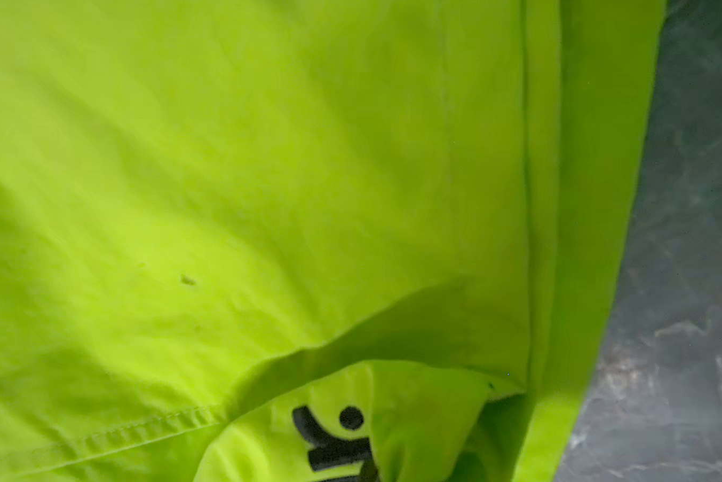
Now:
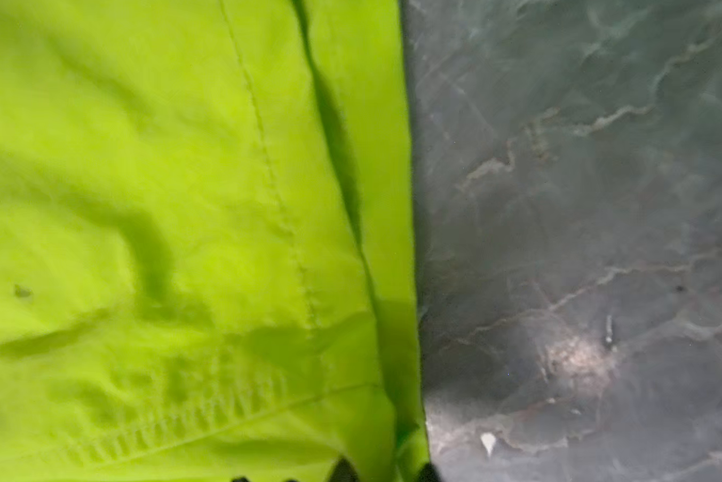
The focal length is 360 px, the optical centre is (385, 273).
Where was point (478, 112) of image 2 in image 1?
[681, 276]
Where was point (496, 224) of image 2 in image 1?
[676, 379]
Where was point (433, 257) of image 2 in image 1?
[601, 395]
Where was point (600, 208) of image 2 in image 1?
out of view
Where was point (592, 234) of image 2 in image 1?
out of view
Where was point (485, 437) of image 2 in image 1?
out of view
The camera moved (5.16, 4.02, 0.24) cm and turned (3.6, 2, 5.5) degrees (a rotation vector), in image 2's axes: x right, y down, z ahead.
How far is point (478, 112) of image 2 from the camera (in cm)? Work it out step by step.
In image 1: (681, 276)
Lens distortion: small, but non-square pixels can throw off triangulation
Depth by eye ≈ 9.7 cm
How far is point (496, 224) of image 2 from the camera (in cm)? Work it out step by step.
In image 1: (676, 379)
Lens distortion: small
Without the rotation = (676, 379) rotated by (-3.6, -2, -5.5) degrees = (670, 373)
Parallax in x = 670 − 496 = 174 px
Pixels from centre = 670 − 385 = 285 px
Depth = (focal length × move right − pixels from centre × move ahead) / parallax = (360 × 5.16 − 285 × 0.24) / 174 = (1857.6 − 68.4) / 174 = 1789.2 / 174 = 10.3 cm
